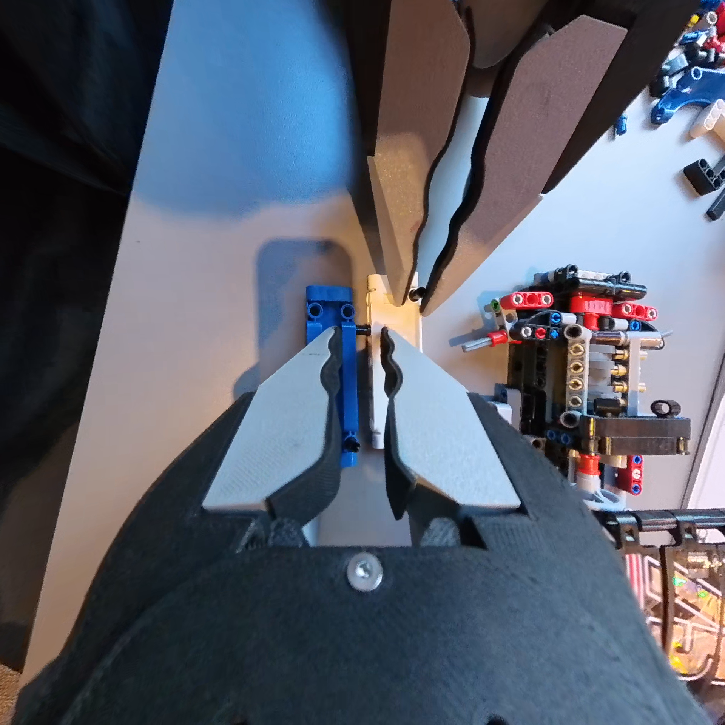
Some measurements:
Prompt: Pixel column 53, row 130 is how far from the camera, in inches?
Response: 4.9 inches

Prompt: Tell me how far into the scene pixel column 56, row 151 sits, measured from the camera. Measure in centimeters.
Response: 12.5 centimeters

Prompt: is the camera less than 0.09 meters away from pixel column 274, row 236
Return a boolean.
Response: false

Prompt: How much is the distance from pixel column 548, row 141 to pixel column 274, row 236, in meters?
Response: 0.118 meters

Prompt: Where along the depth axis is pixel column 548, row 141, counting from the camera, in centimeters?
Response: 9.7 centimeters

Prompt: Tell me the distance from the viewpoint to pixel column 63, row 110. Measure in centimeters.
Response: 12.3 centimeters

